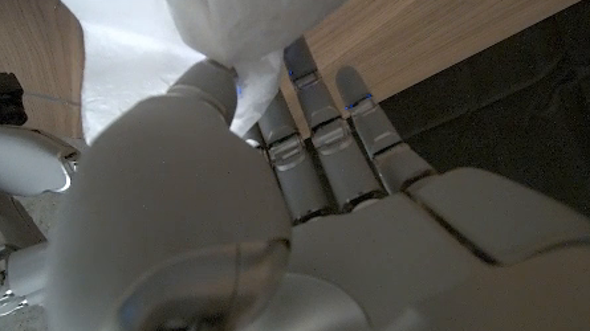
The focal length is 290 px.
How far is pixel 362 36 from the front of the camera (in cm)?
41.5

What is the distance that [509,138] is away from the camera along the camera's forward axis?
41.5cm

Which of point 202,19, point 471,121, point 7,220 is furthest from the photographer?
point 471,121

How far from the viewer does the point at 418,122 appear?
1.747 ft

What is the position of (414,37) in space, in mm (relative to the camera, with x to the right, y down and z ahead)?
(167, -167, 422)

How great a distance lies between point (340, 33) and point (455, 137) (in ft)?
0.77

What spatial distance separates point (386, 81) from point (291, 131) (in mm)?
447

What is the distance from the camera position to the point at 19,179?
174 millimetres

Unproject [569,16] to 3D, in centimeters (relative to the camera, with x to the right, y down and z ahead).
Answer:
(33.3, -16.9, 37.7)

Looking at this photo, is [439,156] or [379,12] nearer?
[379,12]

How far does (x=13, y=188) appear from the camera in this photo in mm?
176

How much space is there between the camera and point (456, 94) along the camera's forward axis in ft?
1.58

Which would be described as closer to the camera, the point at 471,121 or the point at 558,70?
the point at 558,70

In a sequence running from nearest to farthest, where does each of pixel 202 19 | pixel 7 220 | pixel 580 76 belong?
pixel 202 19
pixel 7 220
pixel 580 76

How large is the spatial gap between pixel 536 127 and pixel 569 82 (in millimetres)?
56

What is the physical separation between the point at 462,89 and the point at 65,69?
64.6 cm

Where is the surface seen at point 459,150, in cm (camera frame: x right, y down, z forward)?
(24.9, -2.3, 46.9)

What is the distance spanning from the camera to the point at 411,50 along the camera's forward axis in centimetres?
44.8

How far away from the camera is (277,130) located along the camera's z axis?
0.423ft

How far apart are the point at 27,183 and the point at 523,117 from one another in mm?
524

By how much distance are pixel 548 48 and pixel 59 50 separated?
680mm

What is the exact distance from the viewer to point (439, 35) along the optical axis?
41.8 centimetres

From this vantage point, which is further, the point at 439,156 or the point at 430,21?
the point at 439,156
